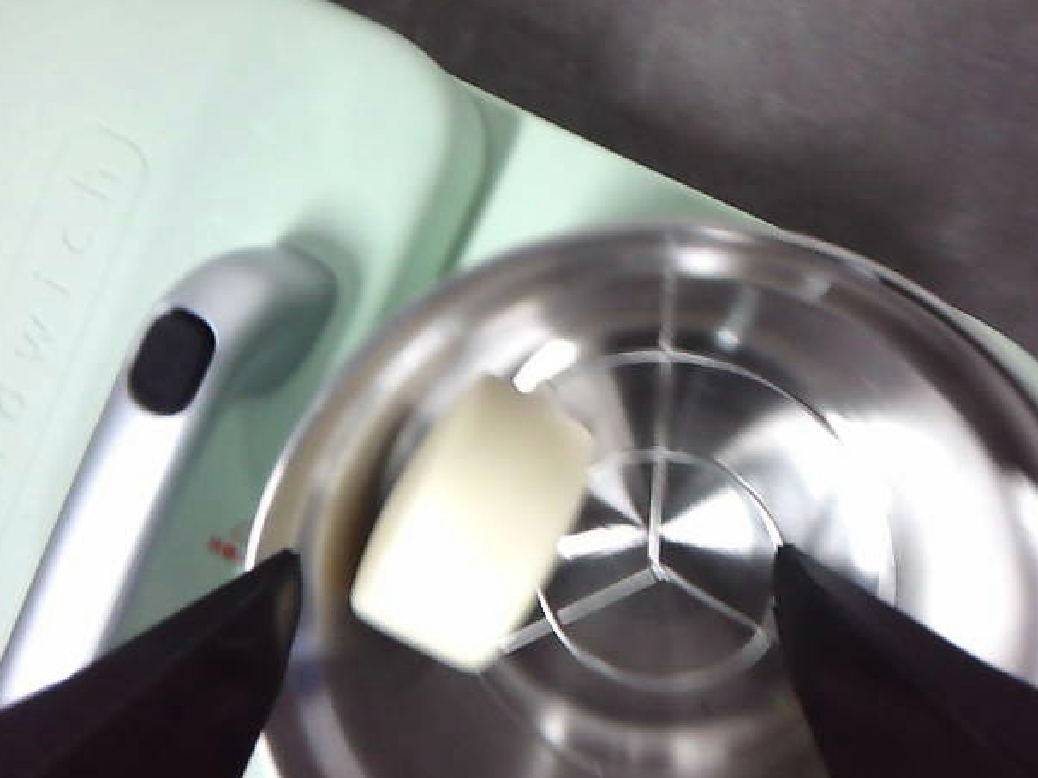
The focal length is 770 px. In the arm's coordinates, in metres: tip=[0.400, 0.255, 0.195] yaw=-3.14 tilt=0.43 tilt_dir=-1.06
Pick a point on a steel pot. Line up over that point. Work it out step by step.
Steel pot: at (728, 494)
Spot straight below the gripper: (575, 536)
Offset right in the picture ≈ 0.032 m
Offset up in the picture ≈ 0.006 m
Picture right, in the arm's axes = (cos(yaw), sin(yaw)) = (cos(-3.14), sin(-3.14)) = (-1.000, -0.002)
Picture up, in the arm's axes = (-sin(yaw), cos(yaw)) = (0.002, -1.000)
Move = offset right · picture right + offset up · picture up = 0.032 · (-1.000, -0.002) + 0.006 · (0.002, -1.000) = (-0.032, -0.006) m
Target = tip + move = (0.400, 0.255) + (-0.032, -0.006) = (0.368, 0.249) m
Length of the move = √((-0.032)² + (-0.006)²) = 0.033 m
Lined up to begin with (within 0.02 m)? 0.033 ≥ 0.02, so no
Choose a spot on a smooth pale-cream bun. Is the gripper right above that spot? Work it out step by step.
Smooth pale-cream bun: at (471, 523)
Spot straight below the gripper: (575, 536)
Offset right in the picture ≈ -0.019 m
Offset up in the picture ≈ 0.003 m
Picture right, in the arm's axes = (cos(yaw), sin(yaw)) = (cos(-3.14), sin(-3.14)) = (-1.000, -0.002)
Picture up, in the arm's axes = (-sin(yaw), cos(yaw)) = (0.002, -1.000)
Move = offset right · picture right + offset up · picture up = -0.019 · (-1.000, -0.002) + 0.003 · (0.002, -1.000) = (0.019, -0.003) m
Target = tip + move = (0.400, 0.255) + (0.019, -0.003) = (0.419, 0.252) m
Length of the move = √(0.019² + (-0.003)²) = 0.019 m
Lined up (within 0.02 m)? 0.019 < 0.02, so yes
